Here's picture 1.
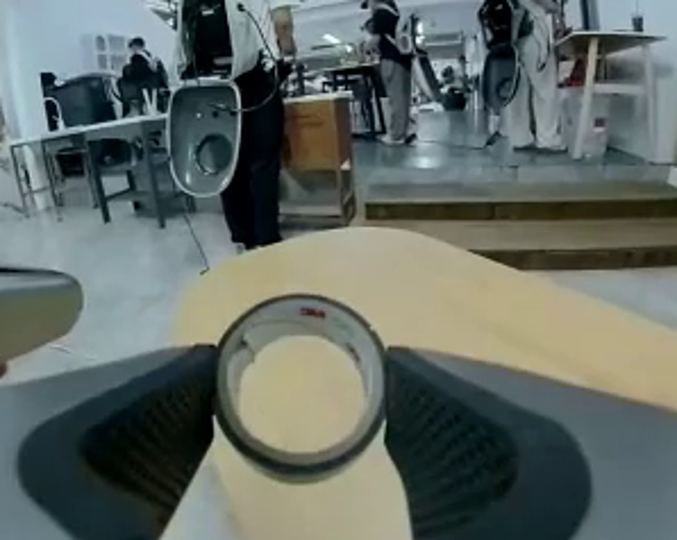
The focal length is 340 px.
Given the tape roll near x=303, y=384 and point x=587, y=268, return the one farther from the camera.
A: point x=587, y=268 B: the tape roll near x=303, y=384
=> A
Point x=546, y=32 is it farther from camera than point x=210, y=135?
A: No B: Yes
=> B
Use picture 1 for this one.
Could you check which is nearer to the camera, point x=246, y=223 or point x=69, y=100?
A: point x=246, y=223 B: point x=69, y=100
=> A
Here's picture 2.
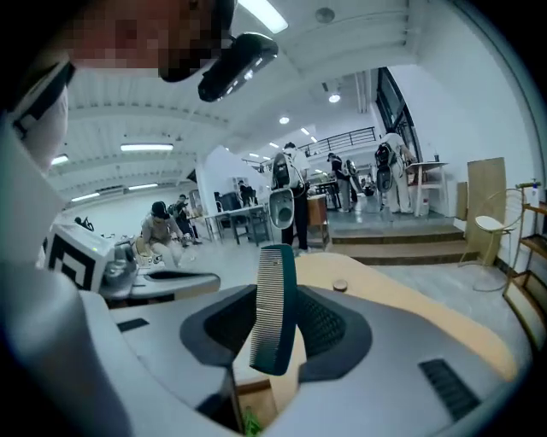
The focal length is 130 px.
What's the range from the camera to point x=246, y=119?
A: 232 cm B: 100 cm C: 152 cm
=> A
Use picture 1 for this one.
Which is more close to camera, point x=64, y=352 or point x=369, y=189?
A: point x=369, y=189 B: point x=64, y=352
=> B
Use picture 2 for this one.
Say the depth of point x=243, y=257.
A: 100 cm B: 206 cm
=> B
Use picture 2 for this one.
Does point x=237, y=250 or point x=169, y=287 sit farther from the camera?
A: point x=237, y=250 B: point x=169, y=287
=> A
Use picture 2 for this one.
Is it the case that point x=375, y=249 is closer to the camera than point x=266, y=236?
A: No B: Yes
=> B
